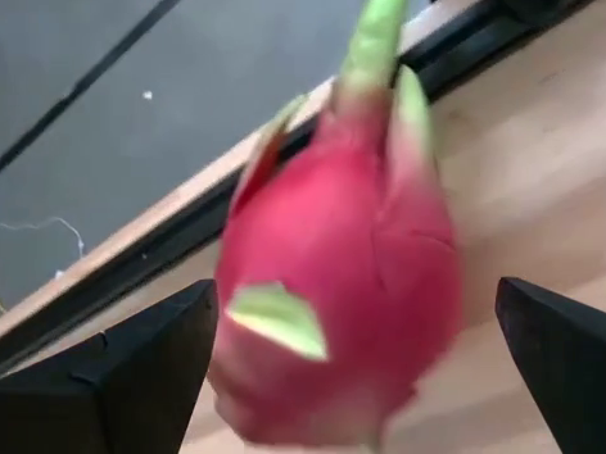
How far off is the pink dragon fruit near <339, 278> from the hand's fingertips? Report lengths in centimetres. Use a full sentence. The Euclidean distance from the gripper fingertips to the pink dragon fruit near <339, 278> is 1.2 cm.
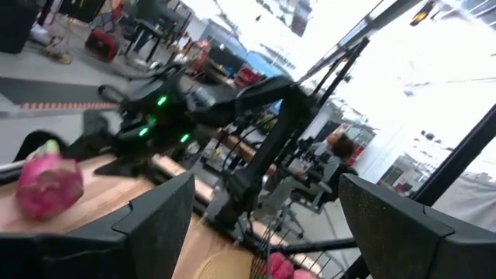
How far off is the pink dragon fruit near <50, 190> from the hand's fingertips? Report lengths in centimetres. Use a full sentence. The Euclidean distance from the gripper fingertips to the pink dragon fruit near <50, 190> is 41.2 cm.
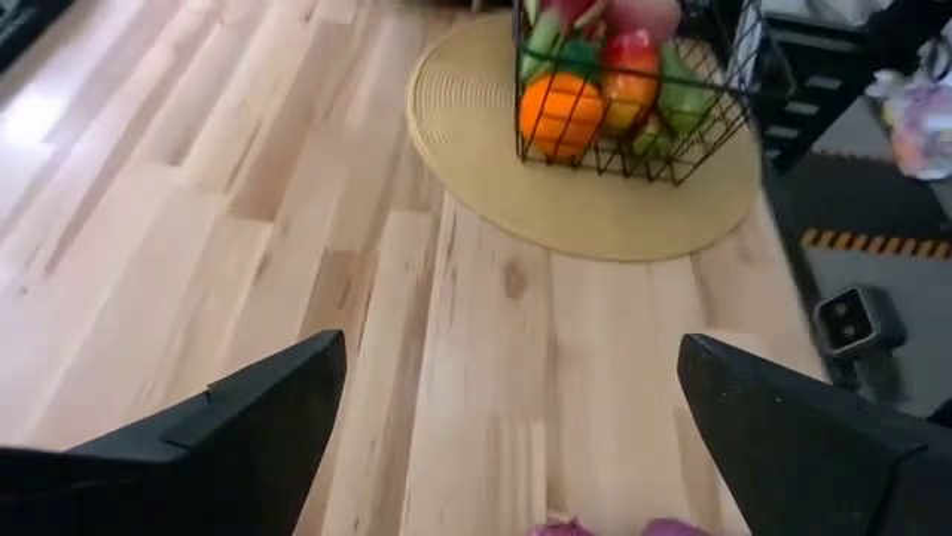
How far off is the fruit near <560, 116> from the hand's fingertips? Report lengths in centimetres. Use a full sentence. The Euclidean distance from the gripper fingertips to the fruit near <560, 116> is 33.1 cm.
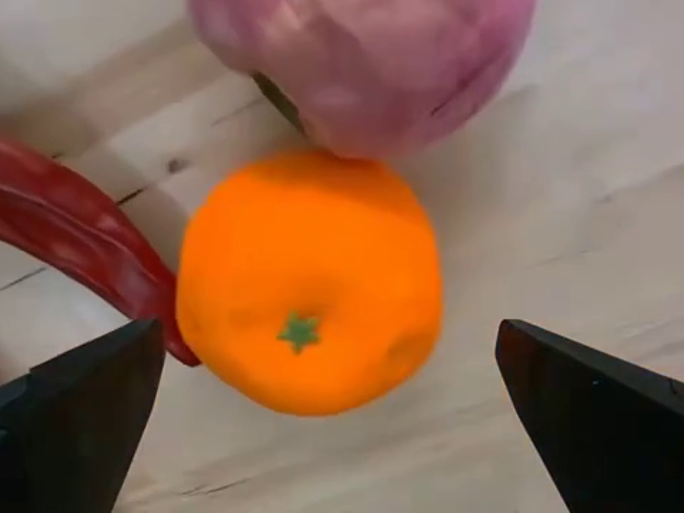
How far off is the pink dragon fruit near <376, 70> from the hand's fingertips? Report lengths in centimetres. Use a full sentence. The Euclidean distance from the gripper fingertips to the pink dragon fruit near <376, 70> is 6.2 cm.
